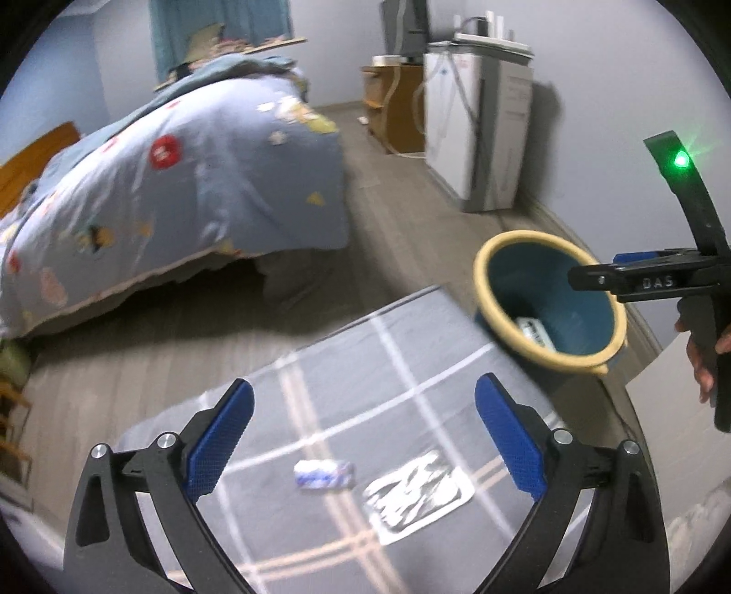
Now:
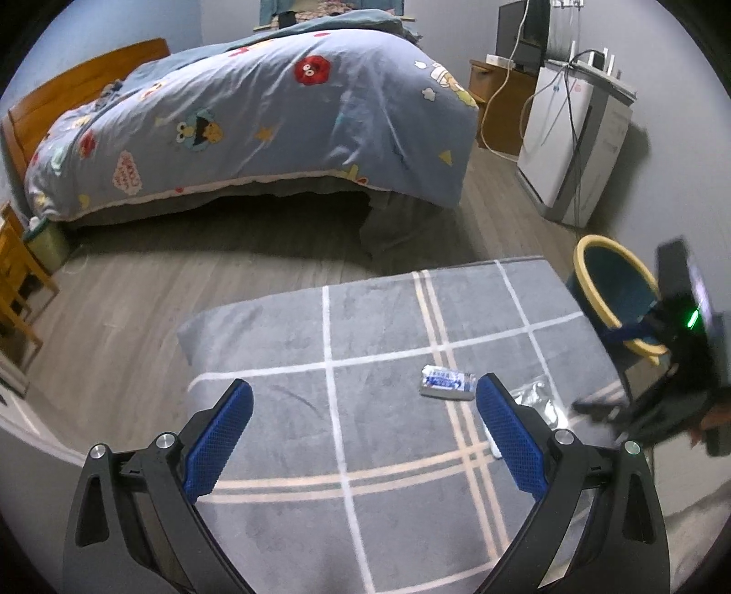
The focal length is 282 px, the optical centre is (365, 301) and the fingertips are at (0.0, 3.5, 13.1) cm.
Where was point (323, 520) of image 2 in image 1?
out of view
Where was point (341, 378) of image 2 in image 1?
[228, 484]
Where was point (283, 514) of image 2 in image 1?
out of view
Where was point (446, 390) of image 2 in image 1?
[319, 486]
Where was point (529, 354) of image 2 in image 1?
[417, 423]
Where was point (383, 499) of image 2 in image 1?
[288, 583]
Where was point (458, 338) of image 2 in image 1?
[331, 424]
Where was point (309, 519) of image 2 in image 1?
out of view
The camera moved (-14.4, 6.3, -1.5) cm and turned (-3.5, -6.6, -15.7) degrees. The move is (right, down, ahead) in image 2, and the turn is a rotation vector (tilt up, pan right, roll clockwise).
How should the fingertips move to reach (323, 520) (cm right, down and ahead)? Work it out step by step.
Same point in image 1: out of view, so can't triangulate
Depth by eye ≈ 19.1 cm
Right of the camera ≈ -3.8 cm
Down from the camera ≈ 19.2 cm
Offset = (right, down, depth) − fingertips = (-3.8, 19.2, 19.1) − (0.0, 3.5, 13.1) = (-3.8, 15.7, 6.0) cm
If I closed now, would that point be between the fingertips? no
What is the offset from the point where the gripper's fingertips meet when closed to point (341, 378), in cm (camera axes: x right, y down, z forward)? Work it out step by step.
Same point in image 1: (228, 484)
Lens distortion: too large to triangulate
Depth by eye ≈ 27.9 cm
Right of the camera ≈ -2.5 cm
Down from the camera ≈ 7.8 cm
Offset = (right, down, depth) − fingertips = (-2.5, 7.8, 27.9) − (0.0, 3.5, 13.1) = (-2.5, 4.3, 14.8) cm
If I closed now, would that point be between the fingertips? no
